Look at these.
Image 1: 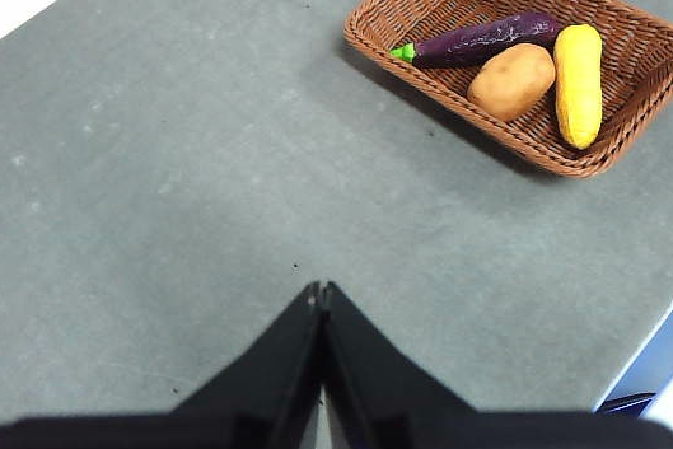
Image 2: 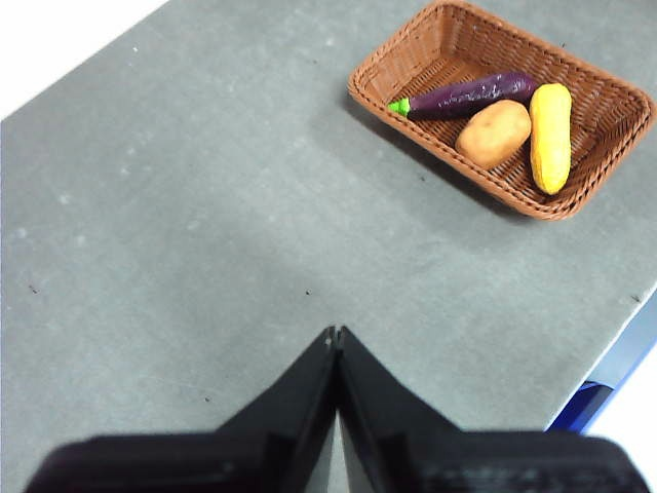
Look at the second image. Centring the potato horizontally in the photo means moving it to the left.
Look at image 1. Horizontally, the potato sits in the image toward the right.
